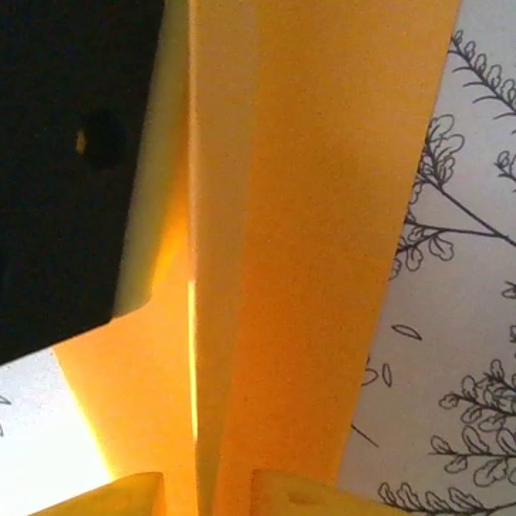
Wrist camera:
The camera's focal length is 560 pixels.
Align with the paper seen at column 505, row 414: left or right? right
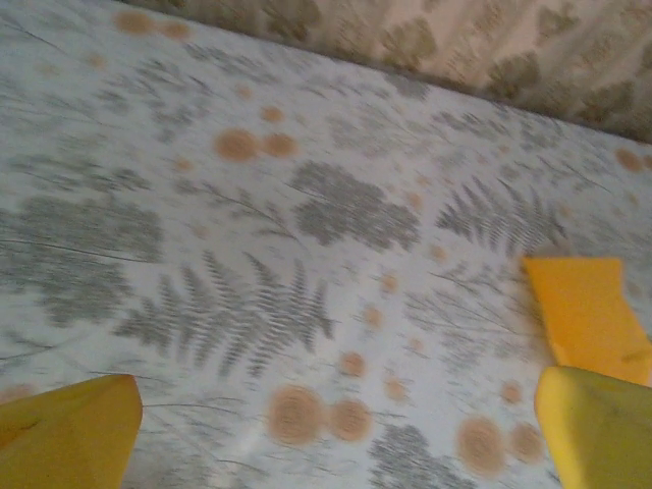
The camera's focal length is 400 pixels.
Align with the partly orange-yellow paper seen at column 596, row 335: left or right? right
